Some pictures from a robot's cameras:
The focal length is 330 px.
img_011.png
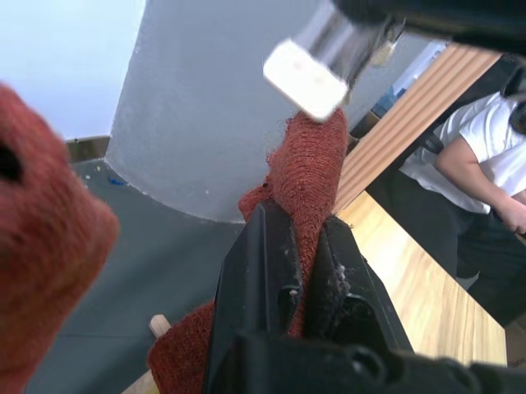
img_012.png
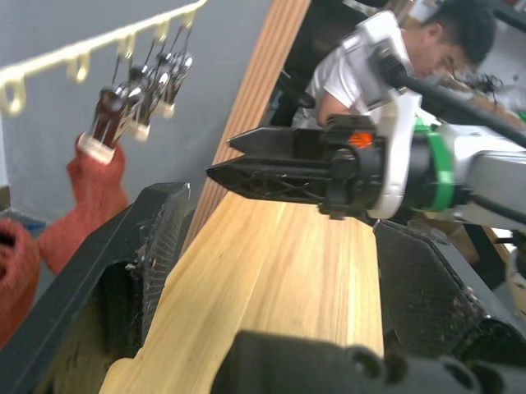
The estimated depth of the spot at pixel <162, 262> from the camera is 3 inches.
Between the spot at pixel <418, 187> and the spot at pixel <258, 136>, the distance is 4 inches.
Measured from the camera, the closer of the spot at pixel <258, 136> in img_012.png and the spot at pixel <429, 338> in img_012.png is the spot at pixel <429, 338> in img_012.png.
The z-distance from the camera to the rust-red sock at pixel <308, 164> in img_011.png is 3 inches.
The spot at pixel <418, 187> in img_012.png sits 8 inches from the camera.
